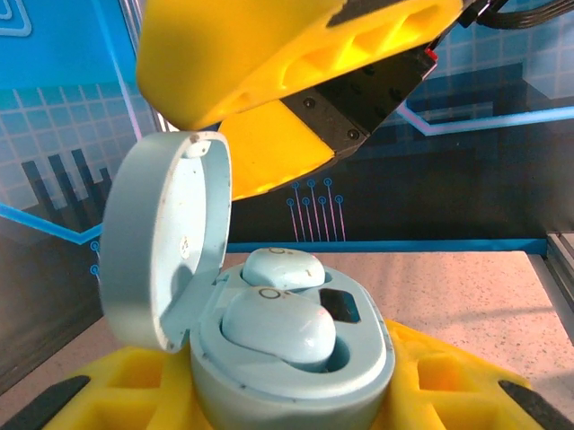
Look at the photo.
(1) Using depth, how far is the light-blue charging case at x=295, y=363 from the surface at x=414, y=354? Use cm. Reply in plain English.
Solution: approx 2.7 cm
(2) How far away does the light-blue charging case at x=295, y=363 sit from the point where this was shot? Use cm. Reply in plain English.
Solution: The depth is 5.8 cm.
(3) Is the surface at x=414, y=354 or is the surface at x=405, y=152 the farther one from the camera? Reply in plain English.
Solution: The surface at x=405, y=152 is more distant.
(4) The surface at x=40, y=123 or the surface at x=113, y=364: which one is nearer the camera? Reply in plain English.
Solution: Closer: the surface at x=113, y=364
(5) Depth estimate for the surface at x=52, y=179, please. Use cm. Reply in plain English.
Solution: That's 57.3 cm.
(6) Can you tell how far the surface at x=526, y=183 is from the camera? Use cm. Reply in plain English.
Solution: Close to 59.0 cm.
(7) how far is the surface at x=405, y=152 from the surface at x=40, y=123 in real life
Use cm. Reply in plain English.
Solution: My estimate is 62.4 cm.
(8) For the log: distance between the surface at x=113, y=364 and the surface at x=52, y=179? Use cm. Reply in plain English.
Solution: Best guess: 62.5 cm.
